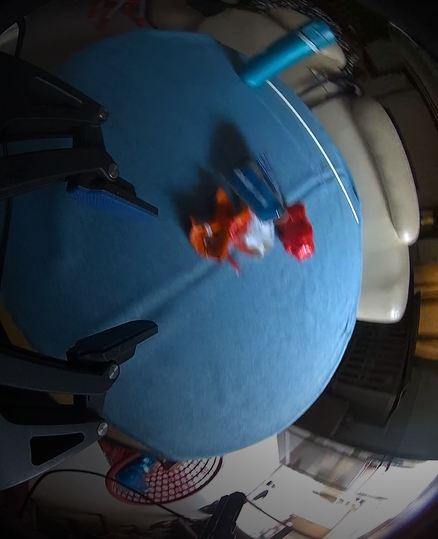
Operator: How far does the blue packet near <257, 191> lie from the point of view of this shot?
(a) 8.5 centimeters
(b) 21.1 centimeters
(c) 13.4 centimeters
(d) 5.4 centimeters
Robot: b
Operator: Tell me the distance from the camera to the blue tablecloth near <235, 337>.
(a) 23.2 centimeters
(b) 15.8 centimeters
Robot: a
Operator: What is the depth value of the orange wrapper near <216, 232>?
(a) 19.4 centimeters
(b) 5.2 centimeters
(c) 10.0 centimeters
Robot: a
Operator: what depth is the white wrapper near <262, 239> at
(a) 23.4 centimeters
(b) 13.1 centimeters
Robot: a
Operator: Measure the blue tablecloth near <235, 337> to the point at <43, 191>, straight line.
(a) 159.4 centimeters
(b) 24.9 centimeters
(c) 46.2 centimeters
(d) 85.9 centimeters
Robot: b
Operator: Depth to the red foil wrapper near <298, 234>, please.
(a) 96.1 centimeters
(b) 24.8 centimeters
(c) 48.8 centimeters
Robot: b
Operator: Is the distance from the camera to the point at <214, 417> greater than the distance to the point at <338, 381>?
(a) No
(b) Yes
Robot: a
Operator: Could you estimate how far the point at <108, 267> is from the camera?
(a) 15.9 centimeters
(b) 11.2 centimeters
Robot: a
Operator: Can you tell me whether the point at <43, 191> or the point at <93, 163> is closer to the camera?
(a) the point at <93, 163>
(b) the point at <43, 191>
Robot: a
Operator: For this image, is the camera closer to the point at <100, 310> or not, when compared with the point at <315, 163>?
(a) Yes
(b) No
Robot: a
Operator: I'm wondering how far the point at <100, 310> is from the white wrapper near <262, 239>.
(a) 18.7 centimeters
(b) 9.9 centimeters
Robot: a
